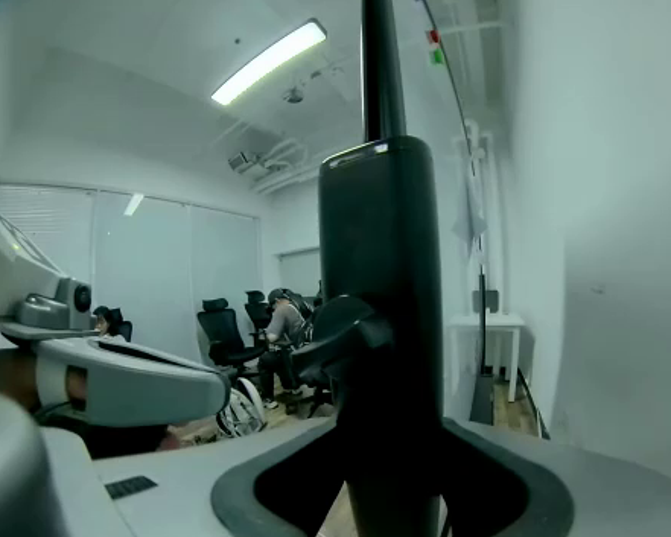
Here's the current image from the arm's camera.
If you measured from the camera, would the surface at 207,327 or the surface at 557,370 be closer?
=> Should be the surface at 557,370.
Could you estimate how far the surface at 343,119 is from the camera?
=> It's about 317 cm away.
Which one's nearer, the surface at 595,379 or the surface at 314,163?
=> The nearer one is the surface at 595,379.
